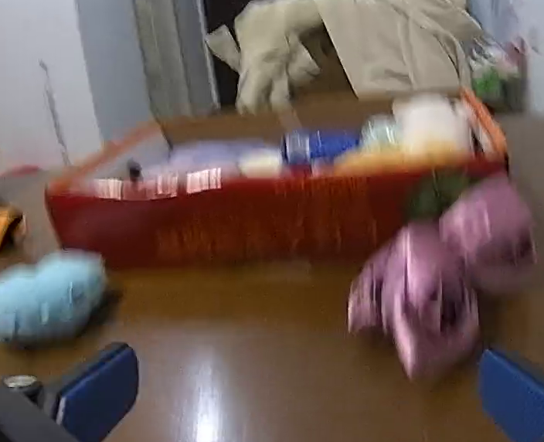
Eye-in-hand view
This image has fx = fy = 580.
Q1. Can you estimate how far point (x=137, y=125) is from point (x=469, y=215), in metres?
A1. 3.315 metres

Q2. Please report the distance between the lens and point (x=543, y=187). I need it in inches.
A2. 17.9 inches

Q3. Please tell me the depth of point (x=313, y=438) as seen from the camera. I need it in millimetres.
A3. 236 millimetres

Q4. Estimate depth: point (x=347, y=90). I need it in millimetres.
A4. 1209 millimetres

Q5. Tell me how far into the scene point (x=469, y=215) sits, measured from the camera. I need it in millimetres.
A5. 305 millimetres

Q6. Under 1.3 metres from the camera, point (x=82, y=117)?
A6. no

